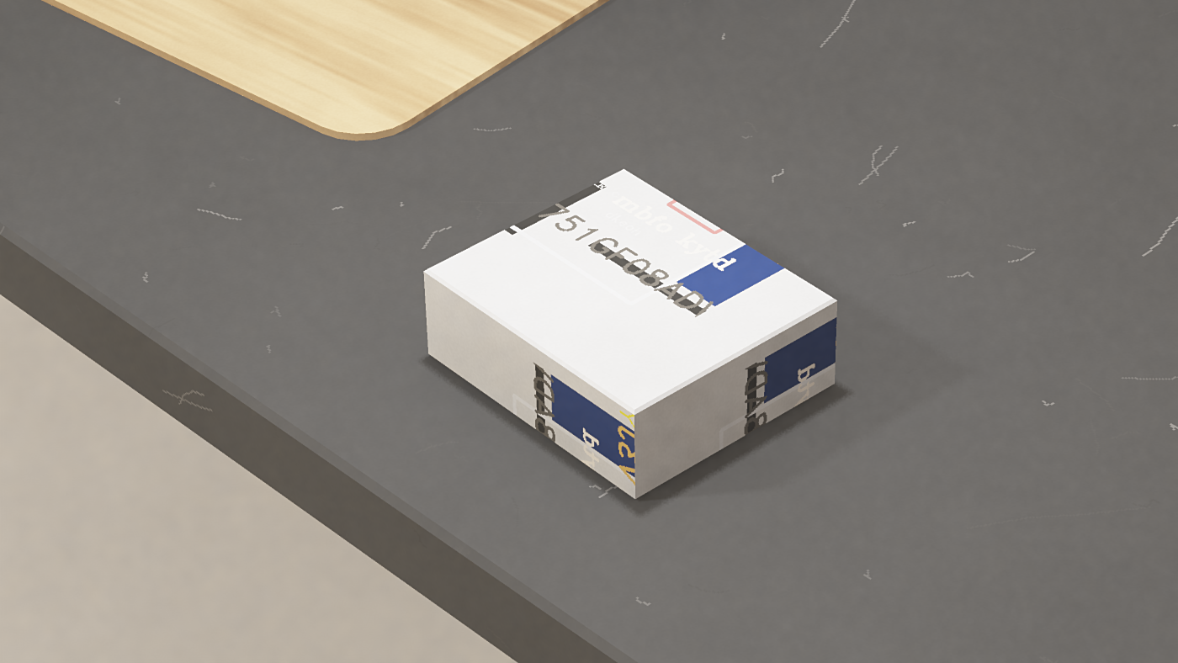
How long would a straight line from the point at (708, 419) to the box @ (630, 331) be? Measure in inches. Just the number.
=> 1.2
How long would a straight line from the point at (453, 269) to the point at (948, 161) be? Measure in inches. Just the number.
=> 6.6
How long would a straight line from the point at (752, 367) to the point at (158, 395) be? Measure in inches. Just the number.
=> 6.8
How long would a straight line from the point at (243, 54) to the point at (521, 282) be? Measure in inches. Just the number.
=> 7.1
